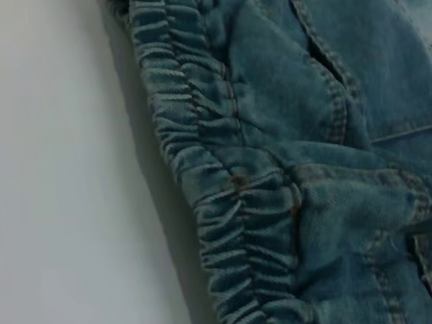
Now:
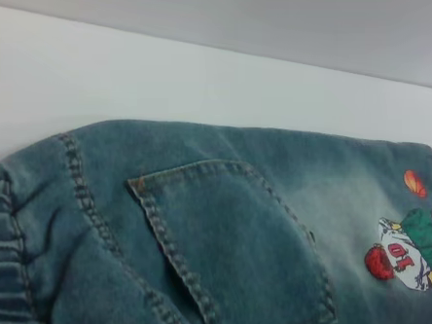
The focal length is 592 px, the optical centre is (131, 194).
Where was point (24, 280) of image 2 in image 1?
[203, 26]
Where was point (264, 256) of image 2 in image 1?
[393, 52]
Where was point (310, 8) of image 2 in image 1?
out of view
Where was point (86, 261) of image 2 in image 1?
[251, 20]
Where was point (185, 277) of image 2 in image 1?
[328, 54]
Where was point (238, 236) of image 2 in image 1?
[372, 31]
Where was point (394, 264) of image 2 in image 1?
out of view
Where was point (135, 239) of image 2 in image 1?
[285, 16]
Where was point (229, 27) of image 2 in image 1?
out of view
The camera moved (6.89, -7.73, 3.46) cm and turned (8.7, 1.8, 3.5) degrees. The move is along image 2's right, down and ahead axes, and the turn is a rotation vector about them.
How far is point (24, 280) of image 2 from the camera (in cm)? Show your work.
In image 1: (203, 26)
Lens distortion: small
Corrected for the turn = (203, 26) rotated by (-8.7, -1.8, -3.5) degrees = (175, 117)
Parallax in y = 117 − 280 = -163 px
Pixels from centre = 117 − 194 = -77 px
Depth = (focal length × move down − pixels from centre × move ahead) / parallax = (592 × (-7.73) − (-77) × 3.46) / (-163) = (-4576.16 − (-266.42)) / (-163) = -4309.74 / (-163) = 26.4 cm
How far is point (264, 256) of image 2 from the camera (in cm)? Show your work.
In image 1: (393, 52)
Lens distortion: small
Corrected for the turn = (393, 52) rotated by (-8.7, -1.8, -3.5) degrees = (359, 131)
Parallax in y = 131 − 256 = -125 px
Pixels from centre = 131 − 194 = -63 px
Depth = (focal length × move down − pixels from centre × move ahead) / parallax = (592 × (-7.73) − (-63) × 3.46) / (-125) = (-4576.16 − (-217.98)) / (-125) = -4358.18 / (-125) = 34.9 cm
